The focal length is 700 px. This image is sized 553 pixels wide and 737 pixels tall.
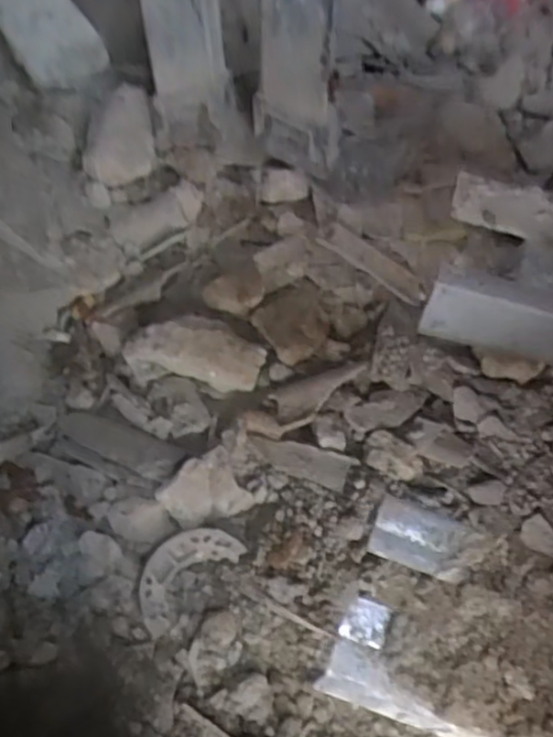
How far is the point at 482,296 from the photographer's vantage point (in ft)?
1.08

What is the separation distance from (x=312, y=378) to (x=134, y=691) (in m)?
0.31

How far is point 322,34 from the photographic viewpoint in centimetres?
63.9

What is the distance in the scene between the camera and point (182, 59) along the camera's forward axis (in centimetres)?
69.5

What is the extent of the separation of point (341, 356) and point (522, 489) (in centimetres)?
20.2

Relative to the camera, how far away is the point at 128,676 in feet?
1.62

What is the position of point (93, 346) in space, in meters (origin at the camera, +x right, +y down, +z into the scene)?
(-0.174, -0.020, 0.675)

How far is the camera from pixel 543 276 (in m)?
0.34

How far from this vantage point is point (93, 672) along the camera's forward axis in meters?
0.49

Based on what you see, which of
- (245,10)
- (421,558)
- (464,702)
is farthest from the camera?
(245,10)

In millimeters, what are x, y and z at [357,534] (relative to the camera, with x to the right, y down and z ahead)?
(65, 134, 554)

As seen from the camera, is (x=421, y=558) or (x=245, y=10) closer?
(x=421, y=558)

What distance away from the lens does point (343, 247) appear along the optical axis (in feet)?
2.38

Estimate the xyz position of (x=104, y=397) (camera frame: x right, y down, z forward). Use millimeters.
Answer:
(-156, 28, 638)

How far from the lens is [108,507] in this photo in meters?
0.58

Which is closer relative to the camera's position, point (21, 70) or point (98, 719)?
point (98, 719)

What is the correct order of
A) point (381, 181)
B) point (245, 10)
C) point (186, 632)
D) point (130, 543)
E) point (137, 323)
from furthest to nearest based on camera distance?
1. point (245, 10)
2. point (381, 181)
3. point (137, 323)
4. point (130, 543)
5. point (186, 632)

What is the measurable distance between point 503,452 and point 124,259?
1.336 feet

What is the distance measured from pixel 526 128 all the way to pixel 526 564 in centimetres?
71.8

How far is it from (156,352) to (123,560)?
18.5 cm

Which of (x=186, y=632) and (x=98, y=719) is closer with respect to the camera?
(x=98, y=719)

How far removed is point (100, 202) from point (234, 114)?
0.16 meters

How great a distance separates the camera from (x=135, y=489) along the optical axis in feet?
1.93
